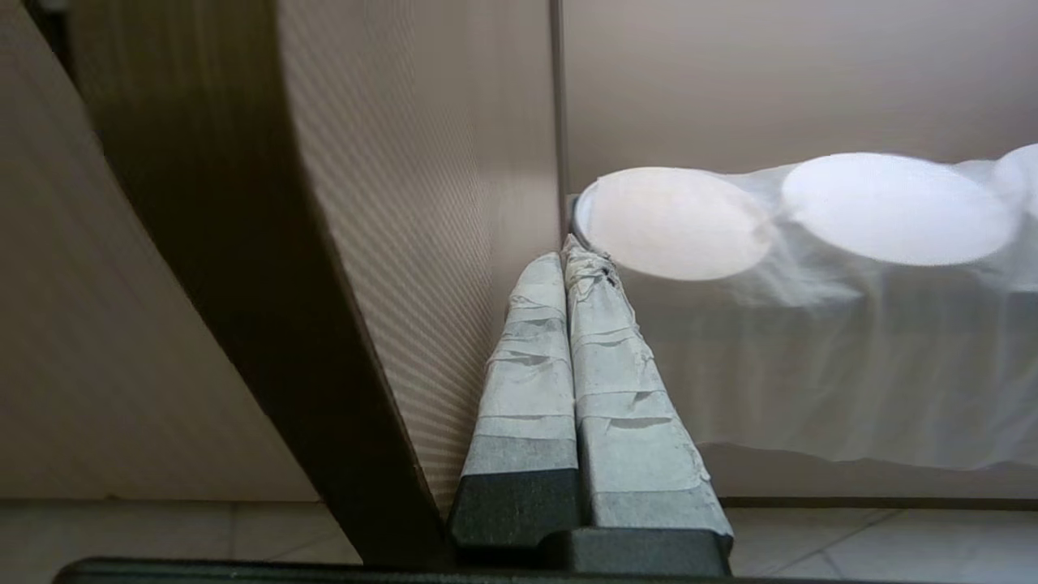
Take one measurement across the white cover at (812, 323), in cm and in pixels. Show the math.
Actual size ~ 41.1 cm
Edges: (805, 163), (818, 456)
Apparent size = sqrt((818 - 805)**2 + (456 - 163)**2) = 293 px
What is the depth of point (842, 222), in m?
0.632
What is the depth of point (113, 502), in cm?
99.6
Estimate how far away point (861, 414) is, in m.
0.670
